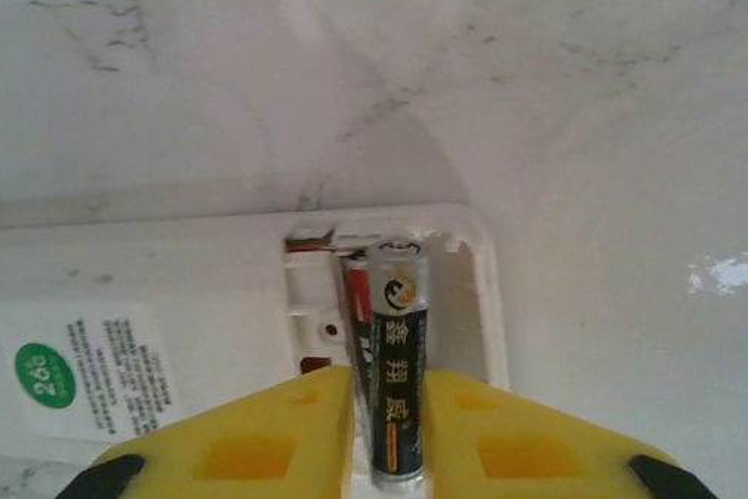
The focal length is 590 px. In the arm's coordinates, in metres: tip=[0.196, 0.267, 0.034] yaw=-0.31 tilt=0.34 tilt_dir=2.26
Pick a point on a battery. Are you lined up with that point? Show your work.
Battery: pixel (396, 347)
Spot straight below the gripper: (396, 381)
Gap right in the image: about 0.000 m
Gap up in the image: about 0.006 m
Image right, in the arm's axes = (cos(yaw), sin(yaw)) = (cos(-0.31), sin(-0.31)) = (0.952, -0.305)
Image up, in the arm's axes = (-sin(yaw), cos(yaw)) = (0.305, 0.952)
Move = gap right * image right + gap up * image up = 0.000 * (0.952, -0.305) + 0.006 * (0.305, 0.952) = (0.002, 0.006) m
Target = tip + move = (0.196, 0.267) + (0.002, 0.006) = (0.198, 0.273) m
Distance to move = sqrt(0.002^2 + 0.006^2) = 0.006 m
Lined up (within 0.02 m)? 0.006 < 0.02, so yes
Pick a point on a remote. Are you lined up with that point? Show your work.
Remote: pixel (134, 310)
Spot straight below the gripper: (396, 381)
Gap right in the image: about -0.051 m
Gap up in the image: about 0.007 m
Image right, in the arm's axes = (cos(yaw), sin(yaw)) = (cos(-0.31), sin(-0.31)) = (0.952, -0.305)
Image up, in the arm's axes = (-sin(yaw), cos(yaw)) = (0.305, 0.952)
Move = gap right * image right + gap up * image up = -0.051 * (0.952, -0.305) + 0.007 * (0.305, 0.952) = (-0.046, 0.022) m
Target = tip + move = (0.196, 0.267) + (-0.046, 0.022) = (0.150, 0.289) m
Distance to move = sqrt((-0.046)^2 + 0.022^2) = 0.051 m
Lined up (within 0.02 m)? 0.051 >= 0.02, so no
